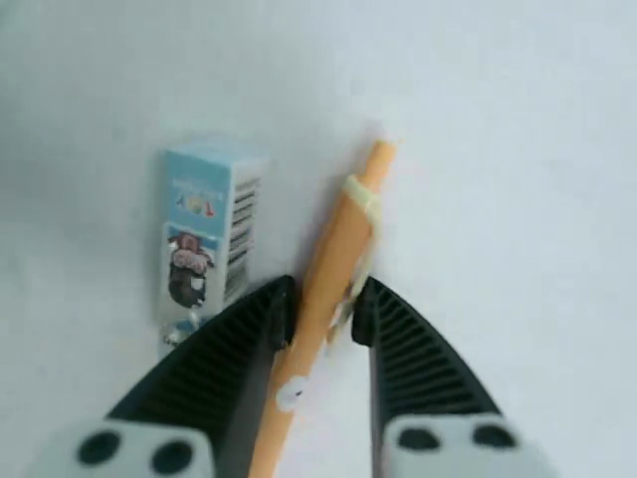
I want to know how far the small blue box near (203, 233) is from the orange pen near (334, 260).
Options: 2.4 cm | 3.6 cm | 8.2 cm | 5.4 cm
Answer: 3.6 cm
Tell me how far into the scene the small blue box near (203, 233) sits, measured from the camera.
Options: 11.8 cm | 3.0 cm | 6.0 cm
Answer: 11.8 cm
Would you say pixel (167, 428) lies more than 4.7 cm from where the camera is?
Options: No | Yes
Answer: Yes
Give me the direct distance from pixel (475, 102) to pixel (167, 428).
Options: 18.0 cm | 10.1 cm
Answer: 10.1 cm
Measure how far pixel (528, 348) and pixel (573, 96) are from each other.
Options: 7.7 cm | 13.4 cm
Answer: 7.7 cm
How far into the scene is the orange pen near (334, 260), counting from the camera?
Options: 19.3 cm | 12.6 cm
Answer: 12.6 cm
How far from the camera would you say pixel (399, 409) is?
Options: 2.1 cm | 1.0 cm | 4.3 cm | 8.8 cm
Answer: 8.8 cm
